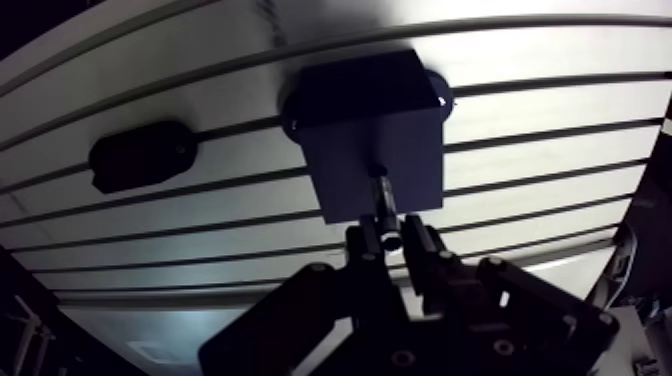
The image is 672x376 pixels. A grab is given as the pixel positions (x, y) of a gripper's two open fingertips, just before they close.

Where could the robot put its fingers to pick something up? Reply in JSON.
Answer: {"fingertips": [[121, 116], [160, 188]]}

